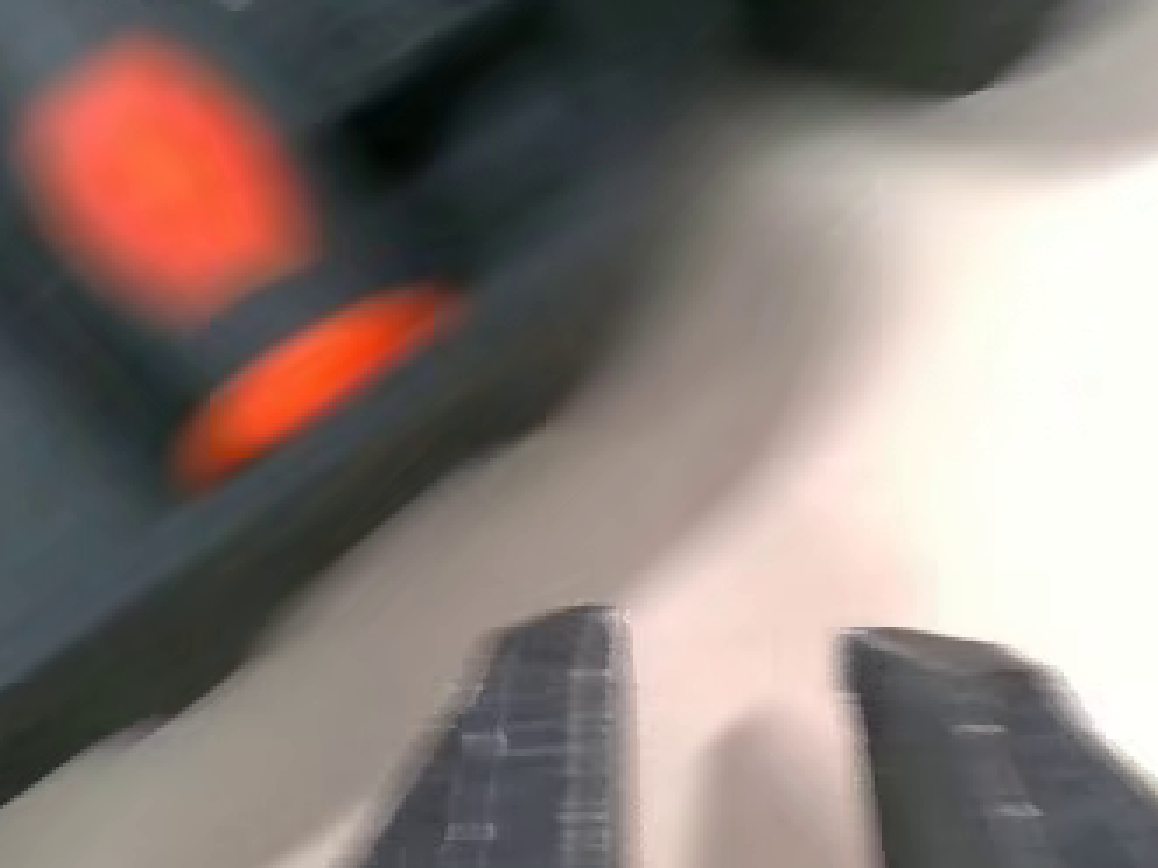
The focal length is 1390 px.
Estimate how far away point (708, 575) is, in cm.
12.9
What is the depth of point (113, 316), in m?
0.123
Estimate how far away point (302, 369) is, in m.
0.118
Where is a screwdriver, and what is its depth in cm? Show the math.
Pixel: (218, 225)
Endpoints: (18, 192), (231, 39)
Apparent size = √((231 - 18)² + (192 - 39)²) = 262 px
Actual size ≈ 2.5 cm
Depth = focal length × actual size / apparent size = 1390 × 2.5 / 262 = 13.3 cm
